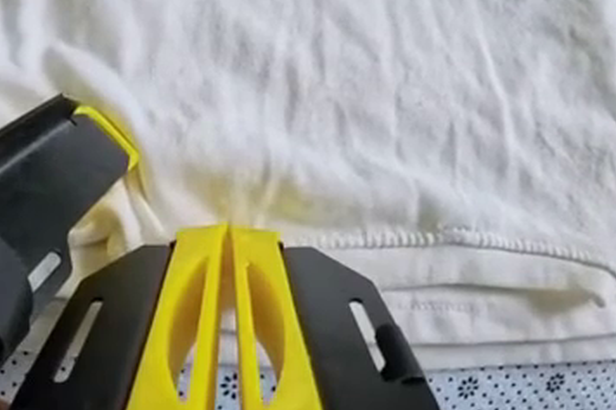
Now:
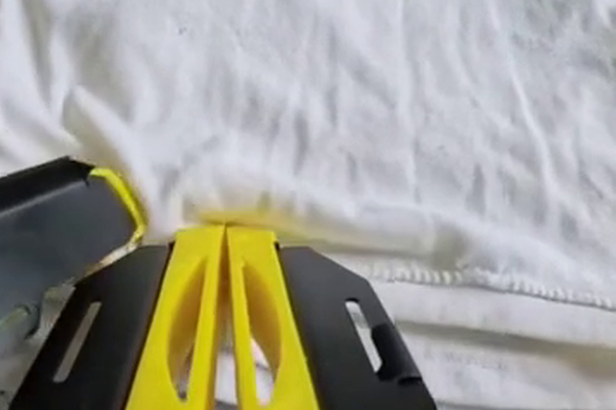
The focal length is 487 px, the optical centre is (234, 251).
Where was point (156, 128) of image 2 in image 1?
[145, 72]
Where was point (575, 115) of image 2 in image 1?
[533, 78]
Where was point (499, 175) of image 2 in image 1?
[468, 131]
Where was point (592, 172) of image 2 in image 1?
[546, 132]
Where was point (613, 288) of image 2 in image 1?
[560, 236]
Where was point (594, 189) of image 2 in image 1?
[547, 147]
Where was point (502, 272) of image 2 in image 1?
[474, 229]
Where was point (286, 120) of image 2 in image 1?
[276, 67]
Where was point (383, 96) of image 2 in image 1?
[366, 47]
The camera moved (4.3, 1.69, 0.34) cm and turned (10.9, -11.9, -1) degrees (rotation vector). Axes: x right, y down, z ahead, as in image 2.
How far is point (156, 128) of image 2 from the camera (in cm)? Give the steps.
In image 1: (145, 72)
Lens distortion: too large to triangulate
Depth ≈ 22.3 cm
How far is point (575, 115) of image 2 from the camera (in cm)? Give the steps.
In image 1: (533, 78)
Lens distortion: too large to triangulate
Depth ≈ 19.8 cm
